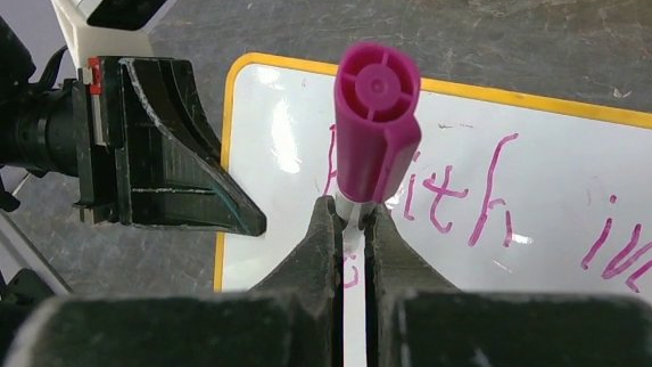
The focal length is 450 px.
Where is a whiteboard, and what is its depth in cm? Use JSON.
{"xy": [521, 196], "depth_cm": 19.3}
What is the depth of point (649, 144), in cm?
16.8
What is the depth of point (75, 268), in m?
0.451
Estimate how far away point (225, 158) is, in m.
0.266
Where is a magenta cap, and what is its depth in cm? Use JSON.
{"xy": [378, 79], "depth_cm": 6.4}
